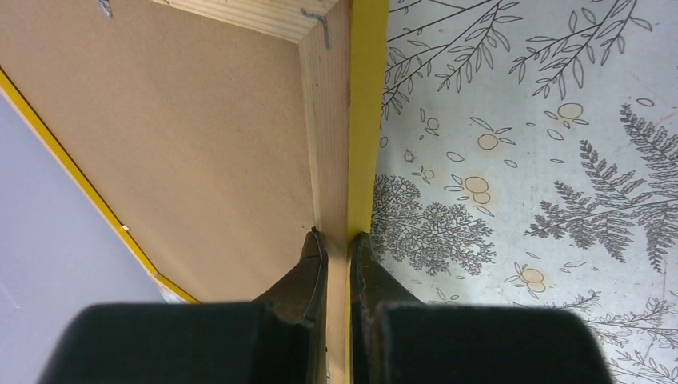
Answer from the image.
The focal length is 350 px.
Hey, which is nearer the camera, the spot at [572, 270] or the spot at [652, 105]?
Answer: the spot at [652, 105]
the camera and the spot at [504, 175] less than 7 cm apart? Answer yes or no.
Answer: no
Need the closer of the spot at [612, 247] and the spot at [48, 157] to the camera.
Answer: the spot at [612, 247]
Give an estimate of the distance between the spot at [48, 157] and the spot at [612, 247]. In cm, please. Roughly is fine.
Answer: 67 cm
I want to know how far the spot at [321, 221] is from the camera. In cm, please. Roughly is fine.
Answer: 14 cm
